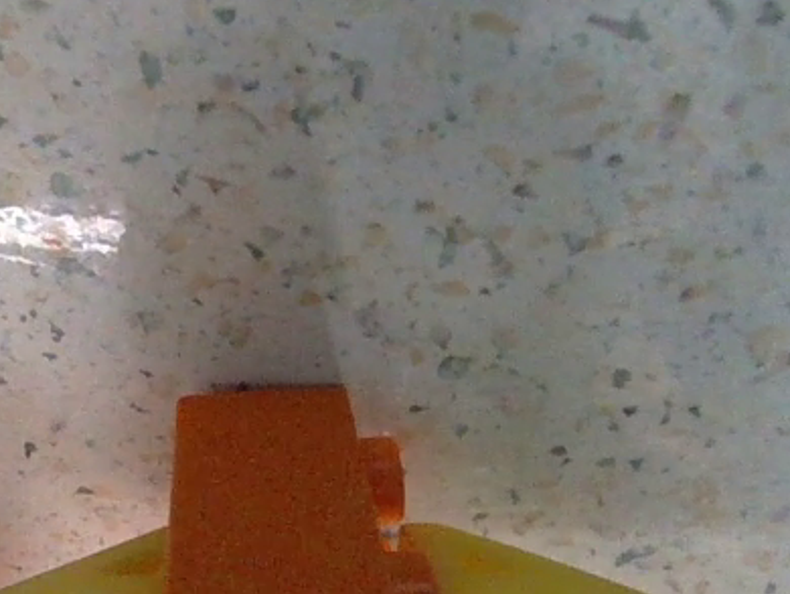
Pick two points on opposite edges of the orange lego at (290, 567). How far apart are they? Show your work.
Real span ≈ 2.5 cm
Opposite edges: (167, 567), (428, 567)
Span in pixels = 428 − 167 = 261 px
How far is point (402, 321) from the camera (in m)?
0.085
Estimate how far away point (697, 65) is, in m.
0.069
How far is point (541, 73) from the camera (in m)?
0.071
